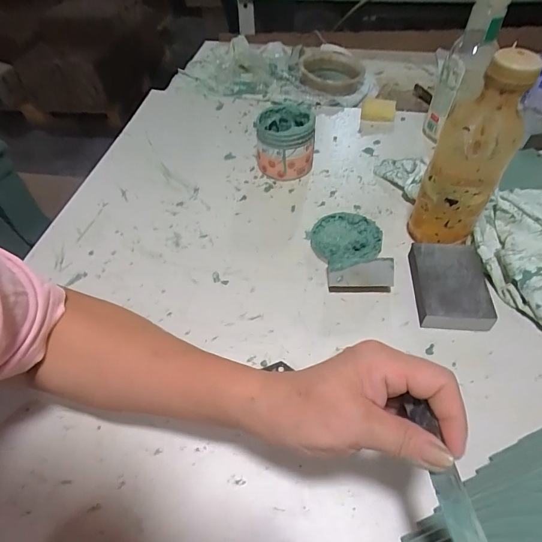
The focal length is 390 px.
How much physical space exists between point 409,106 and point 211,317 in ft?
1.80

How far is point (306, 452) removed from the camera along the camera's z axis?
0.752ft

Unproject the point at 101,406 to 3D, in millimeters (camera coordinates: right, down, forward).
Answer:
(-130, 103, 295)

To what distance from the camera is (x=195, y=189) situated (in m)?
0.55

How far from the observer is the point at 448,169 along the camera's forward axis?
0.38 meters

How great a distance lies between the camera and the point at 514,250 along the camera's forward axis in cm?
40.6

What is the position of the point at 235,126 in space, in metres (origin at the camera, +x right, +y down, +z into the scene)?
(-0.058, -0.240, 0.640)

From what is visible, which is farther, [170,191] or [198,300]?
[170,191]

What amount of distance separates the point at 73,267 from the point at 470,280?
0.46m

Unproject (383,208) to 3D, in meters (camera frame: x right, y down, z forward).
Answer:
(0.150, -0.084, 0.514)

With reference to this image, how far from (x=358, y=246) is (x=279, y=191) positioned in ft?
0.52

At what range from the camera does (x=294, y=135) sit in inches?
20.20

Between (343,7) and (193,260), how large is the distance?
0.95 meters

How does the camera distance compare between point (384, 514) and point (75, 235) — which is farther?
point (75, 235)

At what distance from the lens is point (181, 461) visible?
32.4 cm

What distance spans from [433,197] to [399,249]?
0.254ft

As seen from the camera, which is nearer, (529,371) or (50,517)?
(50,517)

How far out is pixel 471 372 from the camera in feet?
1.20

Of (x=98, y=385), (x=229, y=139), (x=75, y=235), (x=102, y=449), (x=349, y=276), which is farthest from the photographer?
(x=229, y=139)

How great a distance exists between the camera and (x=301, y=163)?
1.775 ft

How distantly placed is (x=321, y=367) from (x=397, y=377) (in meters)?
0.04

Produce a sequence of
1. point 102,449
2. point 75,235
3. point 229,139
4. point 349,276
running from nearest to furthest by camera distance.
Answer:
point 102,449, point 349,276, point 75,235, point 229,139

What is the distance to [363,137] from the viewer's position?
61.2cm
